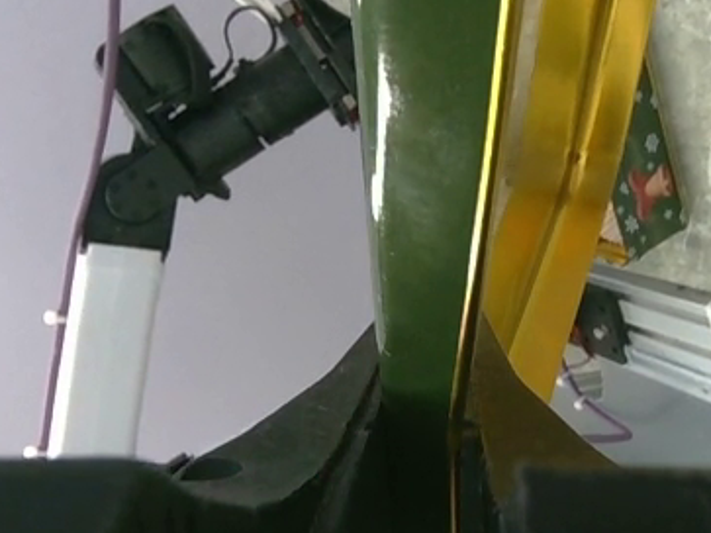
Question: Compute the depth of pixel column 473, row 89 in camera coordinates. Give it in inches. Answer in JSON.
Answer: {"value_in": 2.7}

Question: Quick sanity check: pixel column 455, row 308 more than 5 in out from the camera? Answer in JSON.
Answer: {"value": false}

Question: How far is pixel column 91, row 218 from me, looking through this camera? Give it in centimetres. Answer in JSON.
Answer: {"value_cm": 53.4}

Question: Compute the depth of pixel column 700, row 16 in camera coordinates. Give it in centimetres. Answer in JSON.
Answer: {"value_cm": 39.4}

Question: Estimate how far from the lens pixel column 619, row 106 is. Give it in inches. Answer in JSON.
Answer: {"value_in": 8.2}

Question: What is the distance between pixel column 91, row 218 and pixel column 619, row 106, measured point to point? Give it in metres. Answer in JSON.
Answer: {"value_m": 0.409}

